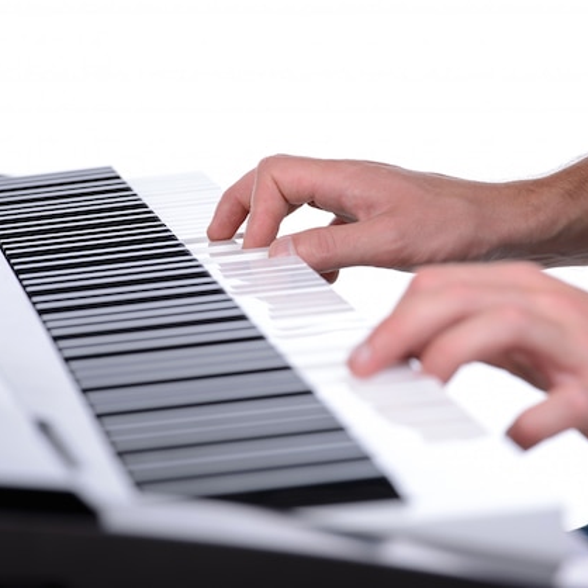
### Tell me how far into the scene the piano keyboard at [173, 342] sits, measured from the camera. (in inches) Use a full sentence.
Relative to the camera, the piano keyboard at [173, 342] sits at a depth of 41.7in.

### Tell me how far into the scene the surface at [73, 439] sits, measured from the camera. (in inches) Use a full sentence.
Relative to the camera, the surface at [73, 439] sits at a depth of 35.6in.

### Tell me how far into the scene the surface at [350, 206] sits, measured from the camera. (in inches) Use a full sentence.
Relative to the camera, the surface at [350, 206] sits at a depth of 54.8in.

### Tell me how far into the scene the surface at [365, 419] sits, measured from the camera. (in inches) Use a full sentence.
Relative to the camera, the surface at [365, 419] sits at a depth of 37.3in.

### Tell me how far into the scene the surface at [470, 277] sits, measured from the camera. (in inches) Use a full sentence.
Relative to the camera, the surface at [470, 277] sits at a depth of 39.5in.

